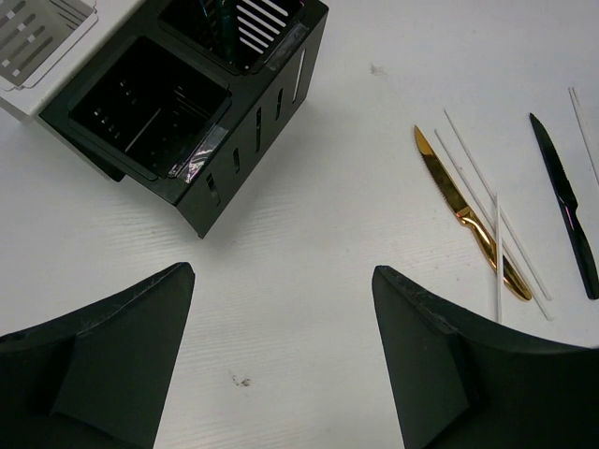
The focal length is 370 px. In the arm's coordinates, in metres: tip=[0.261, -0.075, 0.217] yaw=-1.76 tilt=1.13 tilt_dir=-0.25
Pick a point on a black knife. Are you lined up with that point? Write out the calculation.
Black knife: at (566, 200)
Spot straight below the gripper: (263, 298)
Gap right in the picture: about 0.329 m
Gap up in the picture: about 0.110 m
Picture right, in the arm's axes = (cos(yaw), sin(yaw)) = (cos(-1.76), sin(-1.76)) = (-0.188, -0.982)
Picture up, in the arm's axes = (-sin(yaw), cos(yaw)) = (0.982, -0.188)
Move = gap right * picture right + gap up * picture up = 0.329 * (-0.188, -0.982) + 0.110 * (0.982, -0.188) = (0.046, -0.344) m
Goal = tip + move = (0.261, -0.075) + (0.046, -0.344) = (0.307, -0.419) m
Distance to move = sqrt(0.046^2 + (-0.344)^2) = 0.347 m
Lined up (within 0.02 m)? 0.347 >= 0.02, so no
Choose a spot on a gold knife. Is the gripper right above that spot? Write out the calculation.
Gold knife: at (466, 217)
Spot straight below the gripper: (263, 298)
Gap right in the picture: about 0.209 m
Gap up in the picture: about 0.087 m
Picture right, in the arm's axes = (cos(yaw), sin(yaw)) = (cos(-1.76), sin(-1.76)) = (-0.188, -0.982)
Picture up, in the arm's axes = (-sin(yaw), cos(yaw)) = (0.982, -0.188)
Move = gap right * picture right + gap up * picture up = 0.209 * (-0.188, -0.982) + 0.087 * (0.982, -0.188) = (0.046, -0.222) m
Goal = tip + move = (0.261, -0.075) + (0.046, -0.222) = (0.307, -0.297) m
Distance to move = sqrt(0.046^2 + (-0.222)^2) = 0.227 m
Lined up (within 0.02 m)? 0.227 >= 0.02, so no
